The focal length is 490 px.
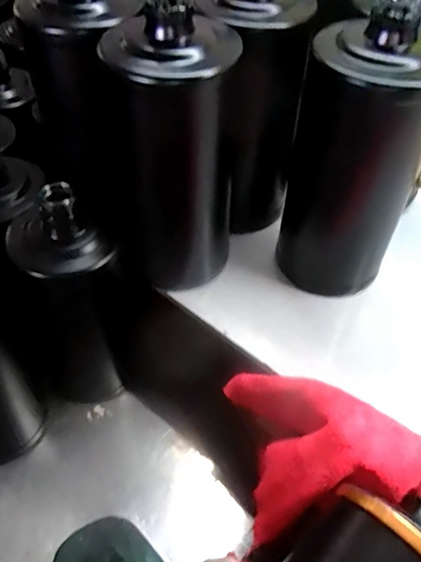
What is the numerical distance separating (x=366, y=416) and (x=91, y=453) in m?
0.234

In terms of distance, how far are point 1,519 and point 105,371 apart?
0.133 metres

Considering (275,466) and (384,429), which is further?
(275,466)

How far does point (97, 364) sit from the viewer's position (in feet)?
1.360

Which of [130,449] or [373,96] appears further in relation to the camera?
[130,449]

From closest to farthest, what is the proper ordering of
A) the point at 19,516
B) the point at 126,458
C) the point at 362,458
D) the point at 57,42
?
the point at 362,458
the point at 57,42
the point at 19,516
the point at 126,458

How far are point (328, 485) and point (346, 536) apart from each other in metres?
0.032

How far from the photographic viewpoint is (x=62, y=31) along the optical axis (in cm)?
29.1

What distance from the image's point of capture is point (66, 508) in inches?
14.57

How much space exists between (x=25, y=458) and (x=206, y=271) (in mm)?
212

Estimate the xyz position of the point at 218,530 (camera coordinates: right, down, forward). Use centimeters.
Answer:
(0.6, 18.8, 37.0)

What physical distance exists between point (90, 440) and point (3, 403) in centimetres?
7.7

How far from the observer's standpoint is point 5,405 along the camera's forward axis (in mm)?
393

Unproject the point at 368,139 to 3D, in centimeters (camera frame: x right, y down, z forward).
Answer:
(9.1, -8.2, 28.9)

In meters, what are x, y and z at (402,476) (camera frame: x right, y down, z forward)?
(0.101, 0.104, 0.263)

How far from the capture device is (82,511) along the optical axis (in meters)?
0.369

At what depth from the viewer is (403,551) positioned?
0.226m

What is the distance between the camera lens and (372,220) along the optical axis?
333 mm

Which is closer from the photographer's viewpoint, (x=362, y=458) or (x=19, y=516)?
(x=362, y=458)

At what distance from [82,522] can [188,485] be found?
0.083m

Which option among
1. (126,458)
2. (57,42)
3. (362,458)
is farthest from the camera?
(126,458)

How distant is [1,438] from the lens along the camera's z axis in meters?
0.392

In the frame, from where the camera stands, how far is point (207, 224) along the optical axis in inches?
13.64
